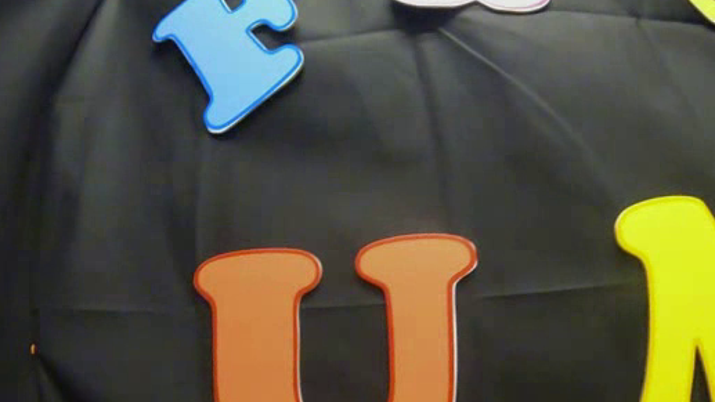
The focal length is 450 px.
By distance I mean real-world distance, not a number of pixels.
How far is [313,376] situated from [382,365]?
72 mm

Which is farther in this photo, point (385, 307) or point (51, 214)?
point (51, 214)

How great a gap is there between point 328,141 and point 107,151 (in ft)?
1.046

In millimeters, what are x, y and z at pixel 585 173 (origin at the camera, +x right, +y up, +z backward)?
(243, 42, -427)

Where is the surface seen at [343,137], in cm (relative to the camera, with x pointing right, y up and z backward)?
(-1.4, 8.3, -50.0)

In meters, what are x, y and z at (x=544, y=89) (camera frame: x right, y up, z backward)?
(0.218, 0.152, -0.468)

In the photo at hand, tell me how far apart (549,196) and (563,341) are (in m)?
0.163

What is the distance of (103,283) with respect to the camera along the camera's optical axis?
0.472 m

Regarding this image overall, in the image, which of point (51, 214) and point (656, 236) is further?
point (51, 214)

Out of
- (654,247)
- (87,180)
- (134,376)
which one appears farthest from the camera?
(87,180)

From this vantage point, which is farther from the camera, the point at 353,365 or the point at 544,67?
the point at 544,67

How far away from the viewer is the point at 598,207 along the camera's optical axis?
1.350 ft

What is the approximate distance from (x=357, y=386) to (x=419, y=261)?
0.502ft

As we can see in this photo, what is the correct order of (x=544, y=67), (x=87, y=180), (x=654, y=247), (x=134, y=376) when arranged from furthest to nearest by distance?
(x=87, y=180)
(x=544, y=67)
(x=134, y=376)
(x=654, y=247)

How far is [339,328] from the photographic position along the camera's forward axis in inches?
16.65

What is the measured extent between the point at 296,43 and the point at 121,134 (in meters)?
0.285

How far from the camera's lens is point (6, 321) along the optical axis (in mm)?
418

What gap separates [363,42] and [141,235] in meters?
0.396

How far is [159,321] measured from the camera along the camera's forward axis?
0.454 meters

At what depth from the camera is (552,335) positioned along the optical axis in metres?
0.380

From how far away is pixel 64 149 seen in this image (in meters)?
0.550

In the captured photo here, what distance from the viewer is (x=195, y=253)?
48.2 centimetres

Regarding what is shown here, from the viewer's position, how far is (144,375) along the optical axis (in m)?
0.430
